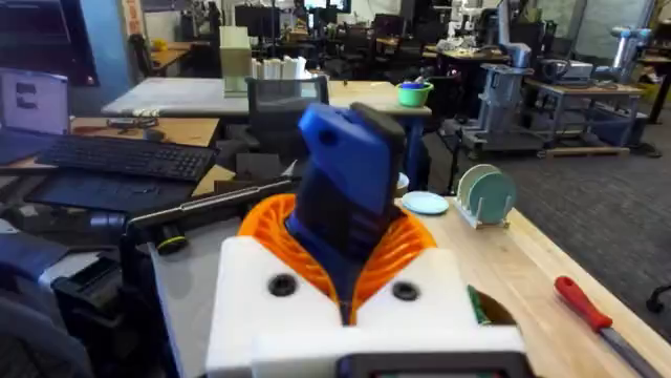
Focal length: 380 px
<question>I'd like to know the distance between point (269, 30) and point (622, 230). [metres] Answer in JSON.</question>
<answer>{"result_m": 3.90}</answer>
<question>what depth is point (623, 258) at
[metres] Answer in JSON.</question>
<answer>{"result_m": 2.41}</answer>
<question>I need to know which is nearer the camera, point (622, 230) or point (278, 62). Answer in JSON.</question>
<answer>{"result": "point (278, 62)"}</answer>
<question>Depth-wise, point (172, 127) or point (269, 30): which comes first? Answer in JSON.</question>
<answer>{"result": "point (172, 127)"}</answer>
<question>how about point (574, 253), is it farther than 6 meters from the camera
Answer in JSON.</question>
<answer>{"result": false}</answer>
